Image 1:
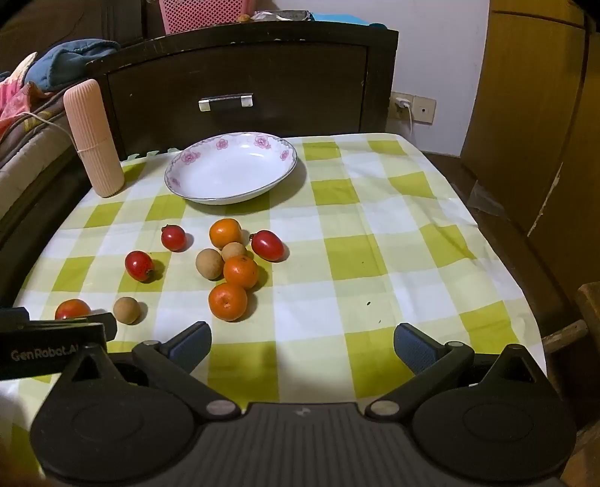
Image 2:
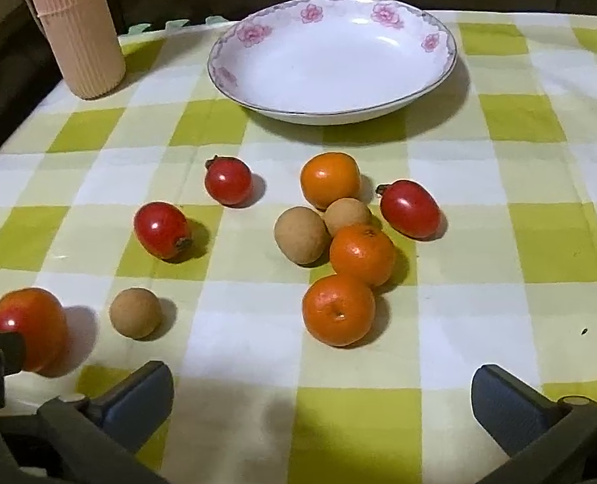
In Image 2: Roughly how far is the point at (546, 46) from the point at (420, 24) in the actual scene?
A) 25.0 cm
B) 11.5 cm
B

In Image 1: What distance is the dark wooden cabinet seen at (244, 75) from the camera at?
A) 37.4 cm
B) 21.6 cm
A

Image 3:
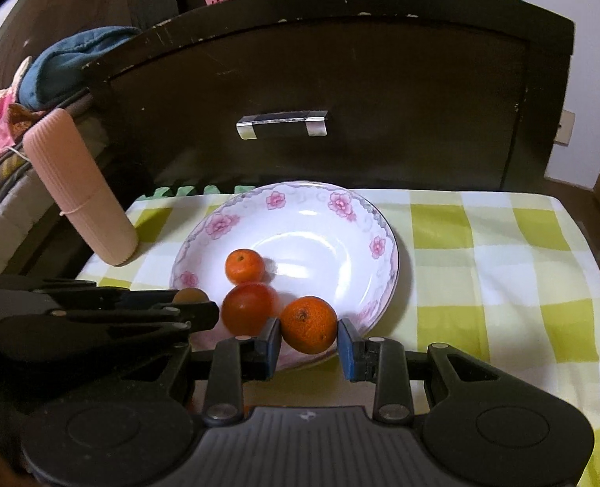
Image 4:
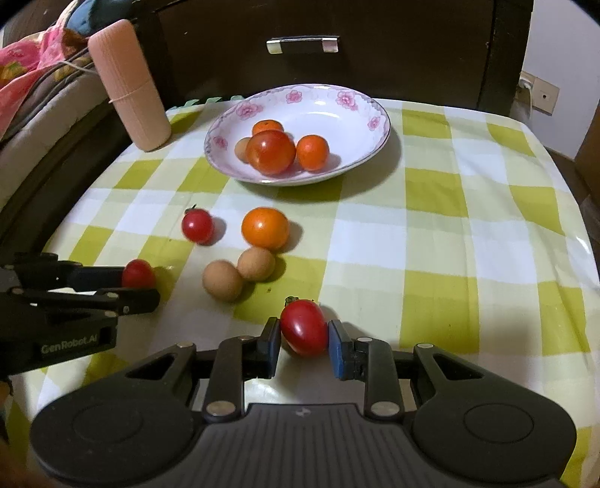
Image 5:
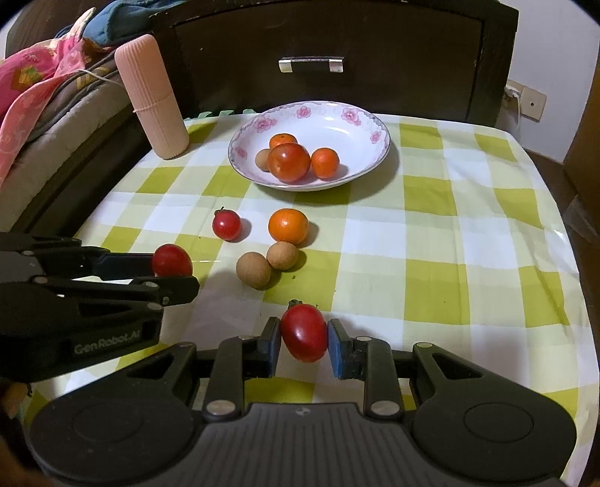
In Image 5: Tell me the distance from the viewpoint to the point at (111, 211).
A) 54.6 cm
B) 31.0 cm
B

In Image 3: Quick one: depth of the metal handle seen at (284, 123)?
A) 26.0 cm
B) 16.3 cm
A

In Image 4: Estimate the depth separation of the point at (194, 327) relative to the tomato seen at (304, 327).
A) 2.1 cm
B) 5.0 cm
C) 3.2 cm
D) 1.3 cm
B

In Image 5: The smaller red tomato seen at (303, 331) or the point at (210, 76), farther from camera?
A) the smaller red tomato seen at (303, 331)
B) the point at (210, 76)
B

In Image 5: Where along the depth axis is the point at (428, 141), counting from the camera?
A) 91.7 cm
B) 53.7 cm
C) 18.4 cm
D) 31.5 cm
D

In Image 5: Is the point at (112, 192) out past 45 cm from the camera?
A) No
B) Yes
A

